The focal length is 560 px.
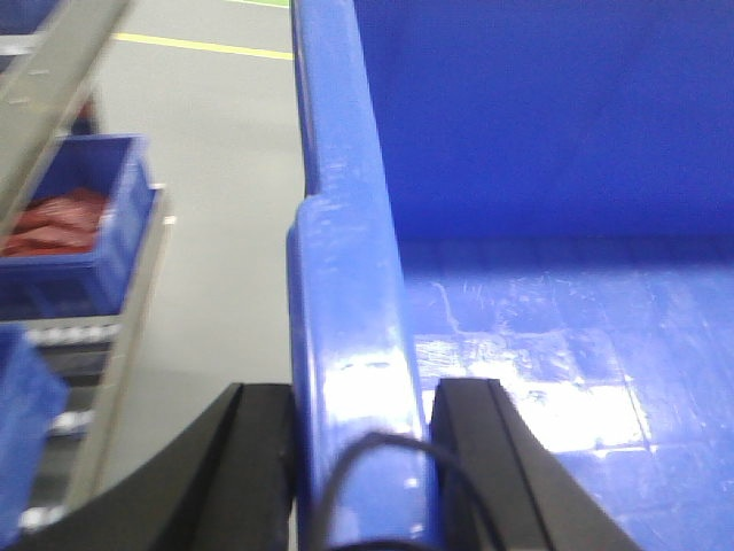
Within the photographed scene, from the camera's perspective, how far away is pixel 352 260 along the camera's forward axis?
4.51 inches

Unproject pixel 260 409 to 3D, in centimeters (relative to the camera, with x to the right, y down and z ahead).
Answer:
(-1.6, 2.8, 9.9)

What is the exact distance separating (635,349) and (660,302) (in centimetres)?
4.1

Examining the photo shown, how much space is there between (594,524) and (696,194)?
1.121 ft

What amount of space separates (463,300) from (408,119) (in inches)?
4.72

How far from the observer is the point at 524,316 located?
0.325 meters

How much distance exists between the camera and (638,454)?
0.934 ft

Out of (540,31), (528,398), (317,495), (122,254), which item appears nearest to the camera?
(317,495)

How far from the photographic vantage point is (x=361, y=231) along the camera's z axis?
0.397ft

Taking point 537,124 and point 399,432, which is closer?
point 399,432

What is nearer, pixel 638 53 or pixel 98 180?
pixel 638 53

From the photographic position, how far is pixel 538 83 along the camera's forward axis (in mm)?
248

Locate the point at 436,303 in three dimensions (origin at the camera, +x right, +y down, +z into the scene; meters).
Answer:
(0.047, 0.030, 0.316)

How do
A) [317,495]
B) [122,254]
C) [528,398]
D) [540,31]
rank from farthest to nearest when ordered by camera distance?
1. [122,254]
2. [528,398]
3. [540,31]
4. [317,495]

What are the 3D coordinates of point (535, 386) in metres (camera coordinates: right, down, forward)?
(0.090, 0.067, 0.280)

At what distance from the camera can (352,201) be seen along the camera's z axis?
126mm

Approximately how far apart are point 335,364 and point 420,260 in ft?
0.664

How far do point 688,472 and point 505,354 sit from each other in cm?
11.5

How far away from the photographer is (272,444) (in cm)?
9.0

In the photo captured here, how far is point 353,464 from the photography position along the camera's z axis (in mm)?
100

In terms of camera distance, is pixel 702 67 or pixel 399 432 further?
pixel 702 67

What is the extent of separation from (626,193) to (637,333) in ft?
0.270

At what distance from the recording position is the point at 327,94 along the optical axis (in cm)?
15.5
